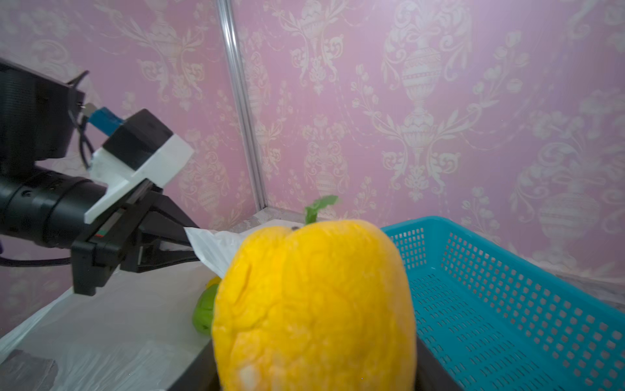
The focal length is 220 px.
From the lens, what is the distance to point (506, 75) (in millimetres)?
412

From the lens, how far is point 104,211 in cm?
17.8

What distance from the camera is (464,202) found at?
0.52 m

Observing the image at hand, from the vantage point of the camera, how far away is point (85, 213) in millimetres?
175

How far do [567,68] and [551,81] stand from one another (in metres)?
0.02

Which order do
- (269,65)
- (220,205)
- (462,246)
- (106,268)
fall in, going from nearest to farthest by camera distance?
(106,268) < (462,246) < (269,65) < (220,205)

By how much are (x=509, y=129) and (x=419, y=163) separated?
176 millimetres

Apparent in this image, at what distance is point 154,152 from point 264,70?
2.205ft

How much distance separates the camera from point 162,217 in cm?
20.6

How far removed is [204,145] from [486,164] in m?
0.79

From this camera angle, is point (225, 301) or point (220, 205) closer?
point (225, 301)

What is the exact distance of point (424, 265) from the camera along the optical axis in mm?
481

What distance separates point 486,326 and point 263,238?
454 millimetres

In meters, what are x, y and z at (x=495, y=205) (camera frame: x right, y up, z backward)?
(0.404, -0.031, -0.488)

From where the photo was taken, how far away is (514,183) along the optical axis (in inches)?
18.01

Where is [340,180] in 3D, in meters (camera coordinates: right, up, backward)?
(0.085, 0.029, -0.700)

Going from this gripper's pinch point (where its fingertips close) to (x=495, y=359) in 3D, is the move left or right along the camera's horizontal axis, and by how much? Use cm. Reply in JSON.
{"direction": "right", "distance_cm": 25.9}

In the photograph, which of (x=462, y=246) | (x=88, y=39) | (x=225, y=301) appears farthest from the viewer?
(x=88, y=39)

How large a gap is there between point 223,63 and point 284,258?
867 millimetres

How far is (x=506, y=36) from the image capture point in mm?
396

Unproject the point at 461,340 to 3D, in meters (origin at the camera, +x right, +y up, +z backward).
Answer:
(0.229, -0.219, -0.342)

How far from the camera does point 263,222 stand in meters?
0.78

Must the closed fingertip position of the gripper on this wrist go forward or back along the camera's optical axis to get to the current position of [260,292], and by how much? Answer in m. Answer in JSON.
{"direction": "back", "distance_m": 0.035}

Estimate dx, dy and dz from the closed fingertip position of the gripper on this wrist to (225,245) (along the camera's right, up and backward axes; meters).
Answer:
(-0.086, 0.000, -0.122)

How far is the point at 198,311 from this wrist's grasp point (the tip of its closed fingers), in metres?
0.39

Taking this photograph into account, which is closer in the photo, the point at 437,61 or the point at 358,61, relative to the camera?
the point at 437,61
